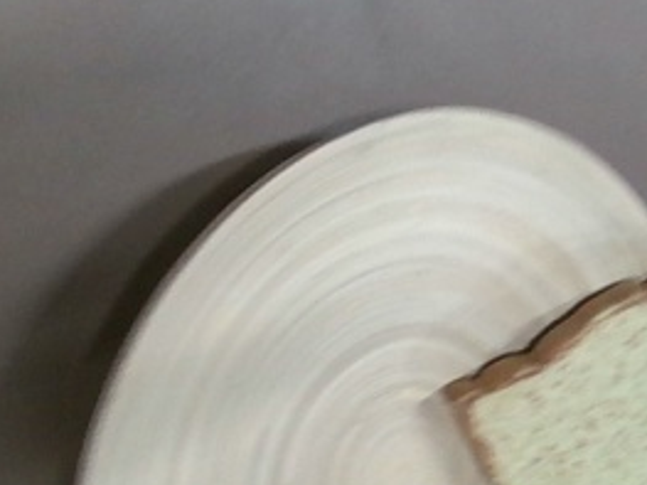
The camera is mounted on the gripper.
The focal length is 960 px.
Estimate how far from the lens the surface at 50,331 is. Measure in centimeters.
32.7 centimeters

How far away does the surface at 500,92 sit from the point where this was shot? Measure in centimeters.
43.1 centimeters

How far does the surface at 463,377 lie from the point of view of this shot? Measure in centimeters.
40.5 centimeters

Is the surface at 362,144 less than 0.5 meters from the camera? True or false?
true

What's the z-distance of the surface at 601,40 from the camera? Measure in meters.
0.460 meters

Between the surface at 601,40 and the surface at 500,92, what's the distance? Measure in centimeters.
6.8 centimeters

